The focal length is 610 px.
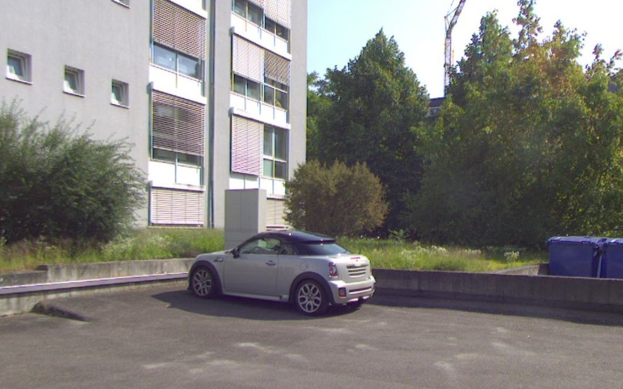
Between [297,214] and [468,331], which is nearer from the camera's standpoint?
[468,331]

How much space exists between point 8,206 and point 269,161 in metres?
15.8

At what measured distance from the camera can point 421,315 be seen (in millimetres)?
10081

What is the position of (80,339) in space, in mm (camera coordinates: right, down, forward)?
(-2947, 1801, 7962)

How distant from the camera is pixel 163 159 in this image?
21291 mm

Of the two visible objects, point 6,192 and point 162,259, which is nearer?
point 6,192

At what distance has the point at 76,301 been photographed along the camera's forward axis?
10401mm

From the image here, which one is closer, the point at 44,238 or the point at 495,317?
the point at 495,317

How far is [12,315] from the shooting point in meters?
9.86

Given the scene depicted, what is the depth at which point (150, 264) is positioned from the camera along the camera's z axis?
1280cm

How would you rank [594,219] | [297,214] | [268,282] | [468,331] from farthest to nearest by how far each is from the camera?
[297,214] > [594,219] > [268,282] > [468,331]

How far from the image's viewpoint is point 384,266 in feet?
40.8

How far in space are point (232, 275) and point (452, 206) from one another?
35.6 ft

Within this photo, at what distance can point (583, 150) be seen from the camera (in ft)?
64.8

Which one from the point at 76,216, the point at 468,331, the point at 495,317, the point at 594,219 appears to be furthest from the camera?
the point at 594,219

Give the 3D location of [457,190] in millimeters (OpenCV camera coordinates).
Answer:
(4764, -116, 19690)

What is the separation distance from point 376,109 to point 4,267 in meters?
28.7

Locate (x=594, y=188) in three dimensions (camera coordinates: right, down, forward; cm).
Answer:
(863, -17, 1821)

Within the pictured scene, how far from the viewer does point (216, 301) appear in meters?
11.2

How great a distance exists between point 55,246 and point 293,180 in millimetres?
11816

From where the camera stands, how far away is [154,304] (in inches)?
419

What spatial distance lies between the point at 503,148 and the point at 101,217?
493 inches

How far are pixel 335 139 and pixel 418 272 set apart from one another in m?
25.2
